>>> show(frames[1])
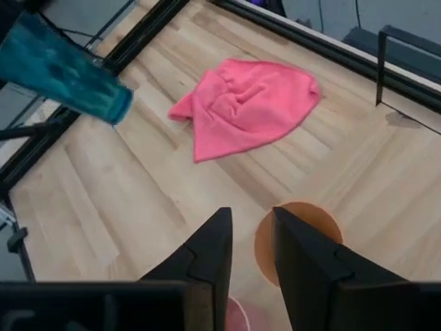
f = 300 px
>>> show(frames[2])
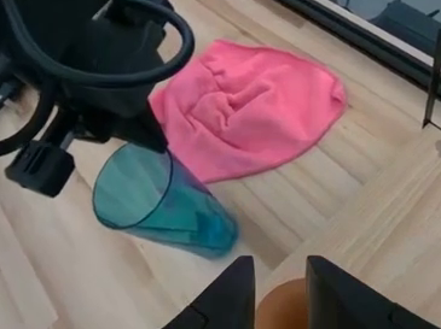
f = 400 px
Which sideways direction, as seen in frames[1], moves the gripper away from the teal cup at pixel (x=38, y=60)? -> right
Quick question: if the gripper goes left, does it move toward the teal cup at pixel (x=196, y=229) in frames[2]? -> yes
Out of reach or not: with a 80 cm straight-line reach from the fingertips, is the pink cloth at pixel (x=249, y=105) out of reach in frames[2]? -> no
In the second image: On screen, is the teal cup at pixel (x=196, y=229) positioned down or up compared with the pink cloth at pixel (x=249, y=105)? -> down
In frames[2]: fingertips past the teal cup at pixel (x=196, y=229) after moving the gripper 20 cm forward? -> no
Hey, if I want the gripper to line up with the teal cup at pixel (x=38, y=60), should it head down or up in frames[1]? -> up
